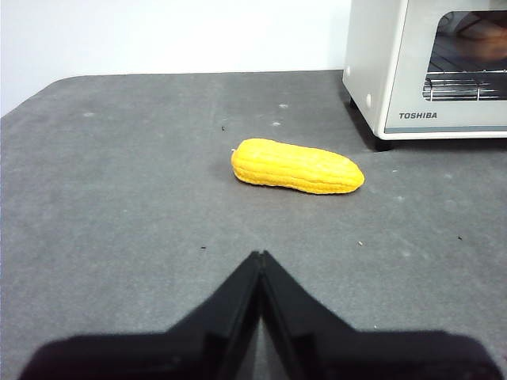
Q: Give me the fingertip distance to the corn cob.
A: 0.237m
